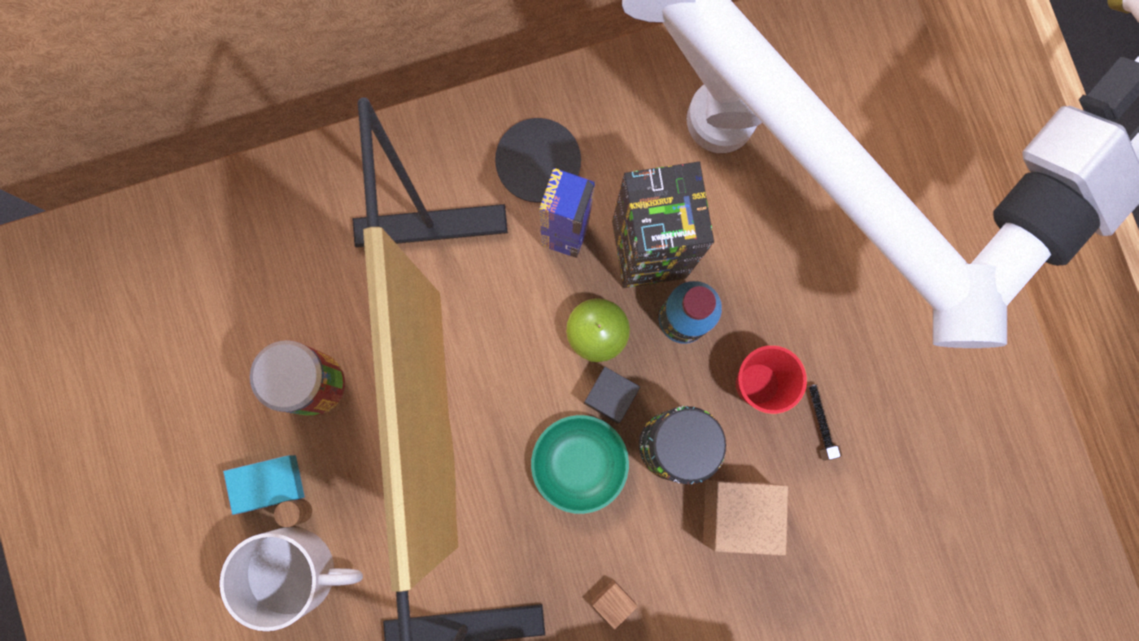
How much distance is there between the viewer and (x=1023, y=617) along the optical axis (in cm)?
109.4

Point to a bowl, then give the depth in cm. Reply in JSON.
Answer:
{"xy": [579, 464], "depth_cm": 110.2}

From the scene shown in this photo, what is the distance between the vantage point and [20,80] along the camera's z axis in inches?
43.87

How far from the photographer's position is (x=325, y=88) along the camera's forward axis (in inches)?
54.59

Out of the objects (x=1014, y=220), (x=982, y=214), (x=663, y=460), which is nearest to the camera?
(x=1014, y=220)

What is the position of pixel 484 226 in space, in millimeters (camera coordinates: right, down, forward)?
(-89, -98, 1122)

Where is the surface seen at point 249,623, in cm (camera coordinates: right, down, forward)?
(-29.7, 28.2, 100.0)

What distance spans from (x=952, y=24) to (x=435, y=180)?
0.56 metres

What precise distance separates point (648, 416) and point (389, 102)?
25.81 inches

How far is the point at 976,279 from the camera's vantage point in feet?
2.75

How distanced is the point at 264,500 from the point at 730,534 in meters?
0.46

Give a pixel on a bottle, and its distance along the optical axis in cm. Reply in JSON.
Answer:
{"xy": [690, 311], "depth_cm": 100.0}

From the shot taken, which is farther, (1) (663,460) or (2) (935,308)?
(1) (663,460)

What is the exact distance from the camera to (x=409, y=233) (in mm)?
1120

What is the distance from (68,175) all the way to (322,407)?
595 mm

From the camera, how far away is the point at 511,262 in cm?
113.0

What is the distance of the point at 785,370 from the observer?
108.5 centimetres

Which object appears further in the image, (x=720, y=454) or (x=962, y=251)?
(x=962, y=251)

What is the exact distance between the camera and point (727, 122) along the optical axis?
1.06 metres
